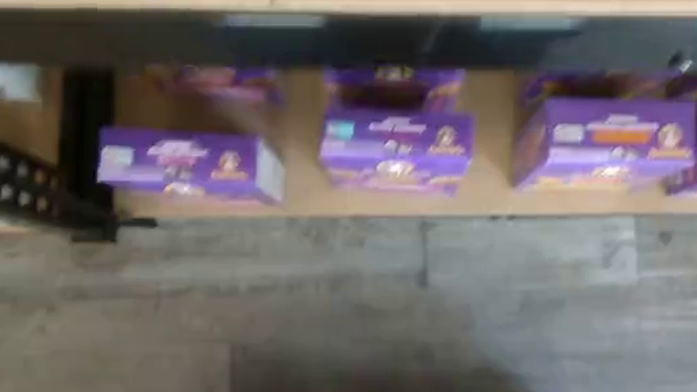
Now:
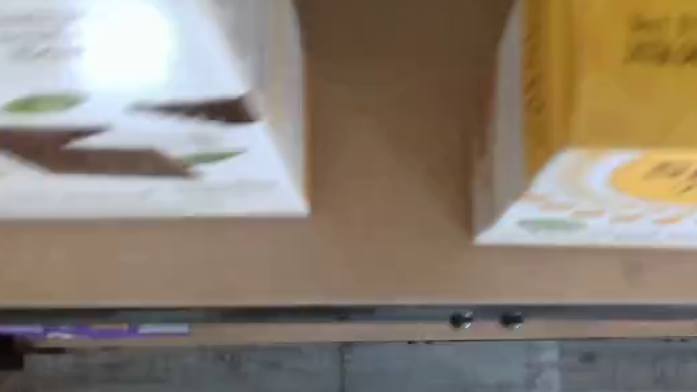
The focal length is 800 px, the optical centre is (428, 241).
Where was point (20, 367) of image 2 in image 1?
[114, 240]
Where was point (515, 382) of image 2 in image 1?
[591, 259]
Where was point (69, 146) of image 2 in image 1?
out of view
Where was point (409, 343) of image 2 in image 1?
[491, 218]
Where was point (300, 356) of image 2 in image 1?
[383, 233]
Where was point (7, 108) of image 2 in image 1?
out of view
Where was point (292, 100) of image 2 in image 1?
out of view
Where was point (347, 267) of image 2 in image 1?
out of view
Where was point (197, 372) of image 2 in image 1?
[285, 247]
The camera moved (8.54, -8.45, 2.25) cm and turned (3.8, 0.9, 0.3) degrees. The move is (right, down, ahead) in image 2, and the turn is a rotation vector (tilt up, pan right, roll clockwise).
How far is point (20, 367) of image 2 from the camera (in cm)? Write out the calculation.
Match in image 1: (114, 240)
Lens distortion: small
With the camera's turn undone = (114, 240) rotated by (-3.8, -0.9, -0.3) degrees = (99, 295)
Parallax in x = 99 − 20 = 79 px
Pixels from centre = 99 − 428 = -329 px
Depth = (focal length × move right − pixels from centre × move ahead) ÷ parallax = (800 × 8.54 − (-329) × 2.25) ÷ 79 = (6832 − (-740.25)) ÷ 79 = 7572.25 ÷ 79 = 95.9 cm
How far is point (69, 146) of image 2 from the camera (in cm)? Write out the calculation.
Match in image 1: out of view, so can't triangulate
Estimated depth ≈ 16.9 cm
